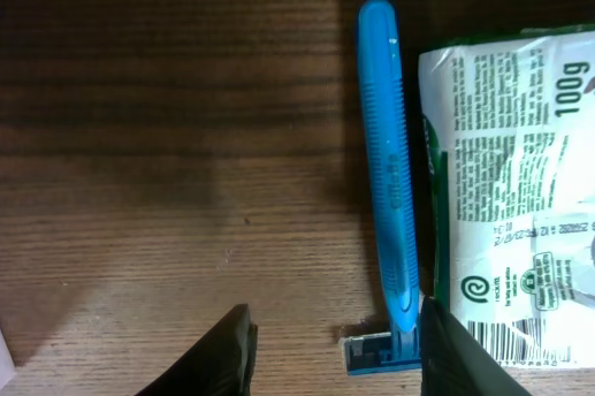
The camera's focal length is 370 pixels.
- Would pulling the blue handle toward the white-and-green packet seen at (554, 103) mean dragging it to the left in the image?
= no
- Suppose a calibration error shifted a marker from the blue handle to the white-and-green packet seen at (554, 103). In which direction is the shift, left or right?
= right
